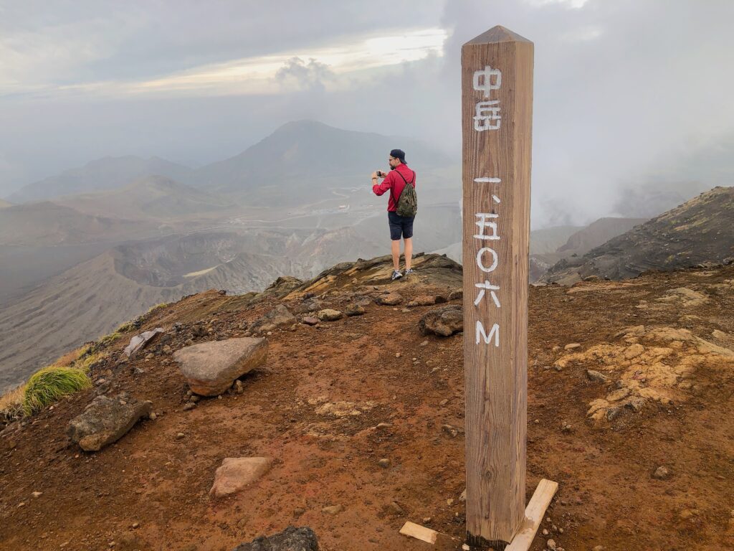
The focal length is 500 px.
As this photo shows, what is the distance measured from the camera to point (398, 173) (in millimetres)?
9148

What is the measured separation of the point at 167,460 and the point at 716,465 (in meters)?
4.74

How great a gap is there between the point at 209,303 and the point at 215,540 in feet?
42.6

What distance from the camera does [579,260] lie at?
90.7 feet

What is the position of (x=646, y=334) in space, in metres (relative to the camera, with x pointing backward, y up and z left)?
(-5.68, -0.67, -3.17)

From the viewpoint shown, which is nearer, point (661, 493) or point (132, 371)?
point (661, 493)

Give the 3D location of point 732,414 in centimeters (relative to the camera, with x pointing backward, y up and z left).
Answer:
(-420, -116, -306)

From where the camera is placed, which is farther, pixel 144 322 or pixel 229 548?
pixel 144 322

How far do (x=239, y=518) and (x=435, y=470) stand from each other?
5.37 feet

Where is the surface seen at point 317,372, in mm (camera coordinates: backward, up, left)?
(-6695, -1297, 665)

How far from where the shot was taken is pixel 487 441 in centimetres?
299

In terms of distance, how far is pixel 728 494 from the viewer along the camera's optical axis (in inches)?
132

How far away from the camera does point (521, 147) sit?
2584 millimetres

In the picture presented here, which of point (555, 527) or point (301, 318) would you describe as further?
point (301, 318)

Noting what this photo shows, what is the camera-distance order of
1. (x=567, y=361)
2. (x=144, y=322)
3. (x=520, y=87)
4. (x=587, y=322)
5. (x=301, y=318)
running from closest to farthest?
(x=520, y=87), (x=567, y=361), (x=587, y=322), (x=301, y=318), (x=144, y=322)

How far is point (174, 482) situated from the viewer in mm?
4605

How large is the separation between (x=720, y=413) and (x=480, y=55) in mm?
3721

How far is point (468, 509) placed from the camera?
319cm

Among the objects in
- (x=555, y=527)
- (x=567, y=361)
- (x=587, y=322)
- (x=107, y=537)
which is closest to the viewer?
(x=555, y=527)

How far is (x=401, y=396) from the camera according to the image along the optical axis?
19.0 feet

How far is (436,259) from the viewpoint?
1296 cm

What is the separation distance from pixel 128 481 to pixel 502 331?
12.8 feet

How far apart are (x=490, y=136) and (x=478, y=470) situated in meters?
1.97
